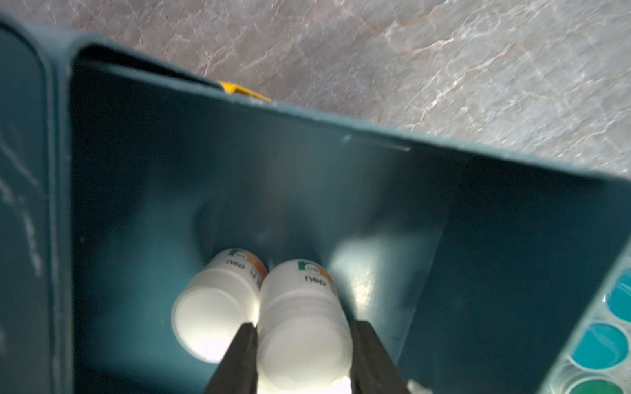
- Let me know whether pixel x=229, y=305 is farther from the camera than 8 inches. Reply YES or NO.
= NO
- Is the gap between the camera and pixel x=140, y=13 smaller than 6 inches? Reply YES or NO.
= NO
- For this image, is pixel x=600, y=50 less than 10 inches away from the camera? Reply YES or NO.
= YES
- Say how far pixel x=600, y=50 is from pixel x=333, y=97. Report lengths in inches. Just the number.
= 6.2
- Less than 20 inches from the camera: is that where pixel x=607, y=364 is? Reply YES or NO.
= YES
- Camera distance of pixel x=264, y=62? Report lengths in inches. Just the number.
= 7.4
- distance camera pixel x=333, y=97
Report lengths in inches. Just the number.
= 7.4
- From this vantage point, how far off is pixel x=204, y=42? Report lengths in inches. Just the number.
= 7.4
